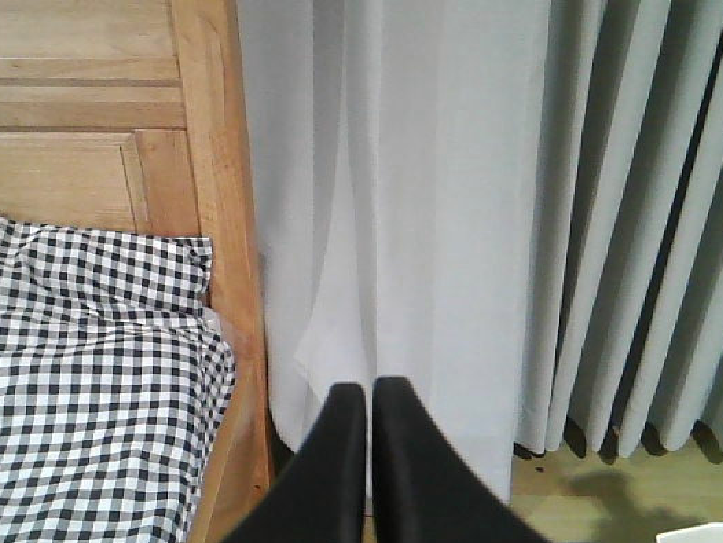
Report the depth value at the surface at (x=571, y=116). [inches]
39.0
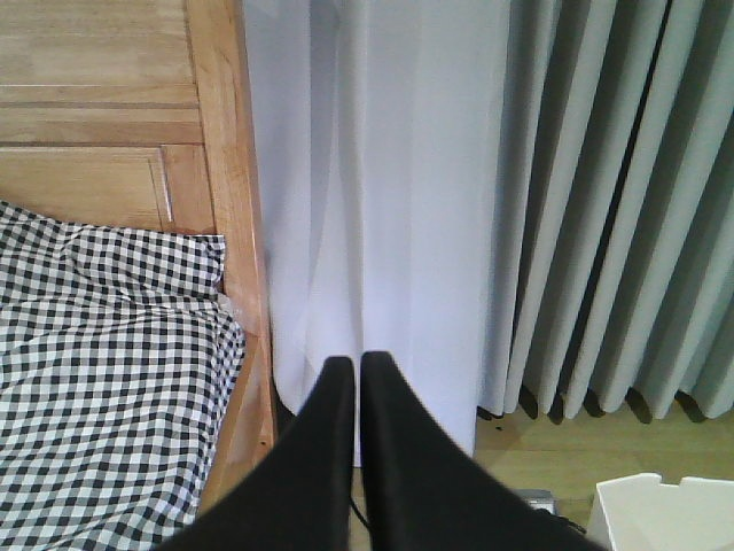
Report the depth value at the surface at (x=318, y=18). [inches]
34.6
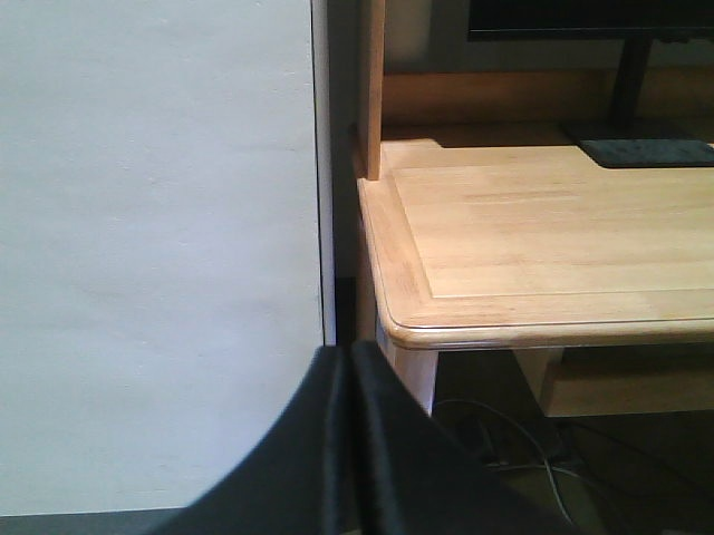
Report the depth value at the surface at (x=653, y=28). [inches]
27.1
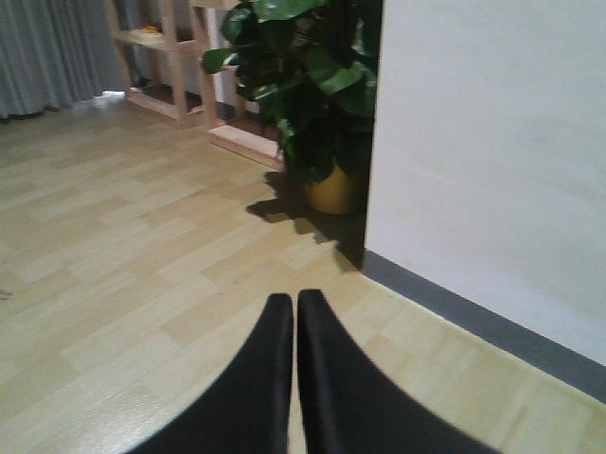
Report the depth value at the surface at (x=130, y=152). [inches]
100.1
